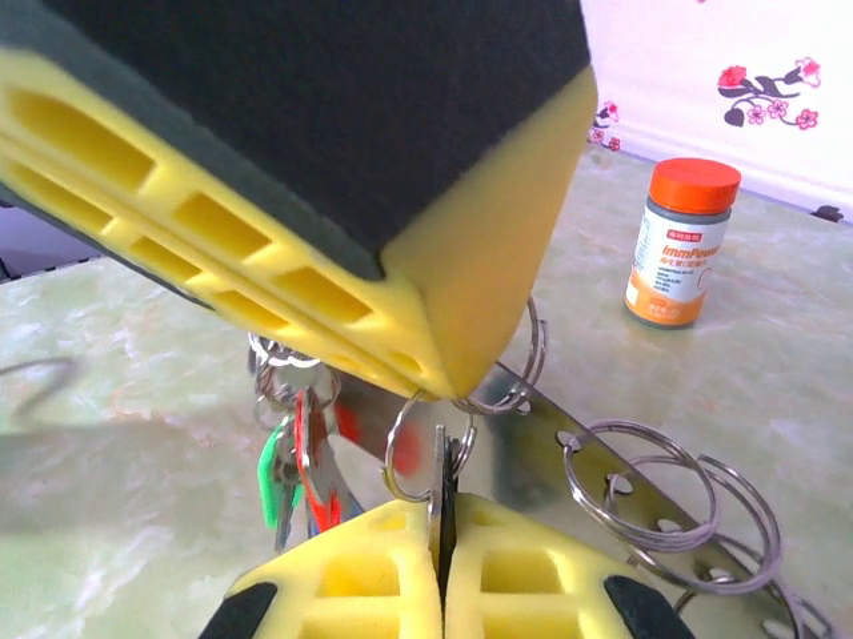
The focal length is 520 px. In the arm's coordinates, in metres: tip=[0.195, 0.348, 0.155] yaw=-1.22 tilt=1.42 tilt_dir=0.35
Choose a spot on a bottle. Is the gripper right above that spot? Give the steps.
Bottle: at (691, 189)
Going straight down, the gripper lands at: (439, 523)
Offset right in the picture ≈ 0.158 m
Offset up in the picture ≈ 0.248 m
Picture right, in the arm's axes = (cos(yaw), sin(yaw)) = (cos(-1.22), sin(-1.22)) = (0.344, -0.939)
Picture up, in the arm's axes = (-sin(yaw), cos(yaw)) = (0.939, 0.344)
Move = offset right · picture right + offset up · picture up = 0.158 · (0.344, -0.939) + 0.248 · (0.939, 0.344) = (0.287, -0.063) m
Target = tip + move = (0.195, 0.348) + (0.287, -0.063) = (0.482, 0.285) m
Distance to move = √(0.287² + (-0.063)²) = 0.294 m
Lined up (within 0.02 m)? 0.294 ≥ 0.02, so no
